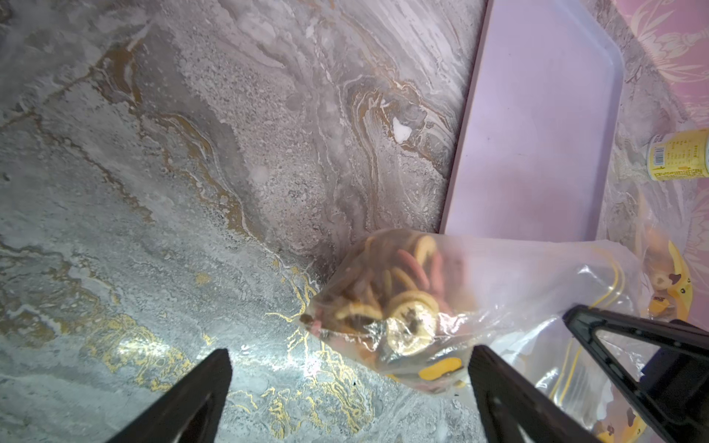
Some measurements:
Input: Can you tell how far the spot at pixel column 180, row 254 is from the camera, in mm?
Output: 159 mm
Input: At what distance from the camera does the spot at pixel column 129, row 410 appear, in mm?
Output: 152 mm
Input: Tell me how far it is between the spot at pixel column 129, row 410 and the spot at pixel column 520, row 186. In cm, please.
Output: 38.5 cm
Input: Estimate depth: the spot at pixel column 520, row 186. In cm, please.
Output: 28.7 cm
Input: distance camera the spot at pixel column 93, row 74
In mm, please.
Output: 138 mm
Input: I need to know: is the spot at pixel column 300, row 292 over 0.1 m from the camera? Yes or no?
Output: Yes
